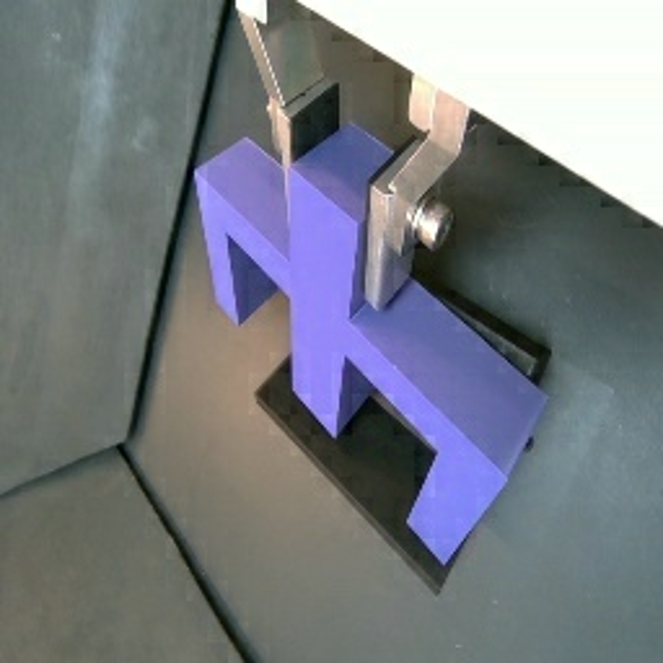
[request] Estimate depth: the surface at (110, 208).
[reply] 31.1 cm
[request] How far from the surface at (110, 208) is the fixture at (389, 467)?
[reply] 25.9 cm
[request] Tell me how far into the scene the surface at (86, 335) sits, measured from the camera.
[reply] 33.4 cm
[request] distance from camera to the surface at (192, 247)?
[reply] 31.9 cm
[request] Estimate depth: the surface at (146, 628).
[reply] 29.8 cm
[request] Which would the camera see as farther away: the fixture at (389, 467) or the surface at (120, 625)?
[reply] The surface at (120, 625)
